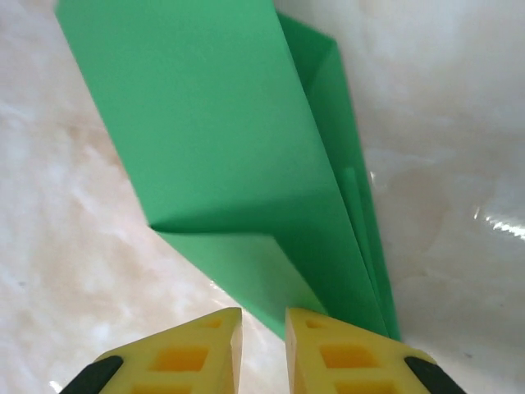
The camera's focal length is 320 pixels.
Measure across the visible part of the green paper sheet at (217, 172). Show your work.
Physical span: about 6.9 cm
Edge pixels: (143, 206), (323, 124)
Span in the image = sqrt((323 - 143)^2 + (206 - 124)^2) = 198 px
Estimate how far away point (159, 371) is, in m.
0.062
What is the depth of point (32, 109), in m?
0.168
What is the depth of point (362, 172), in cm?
10.4
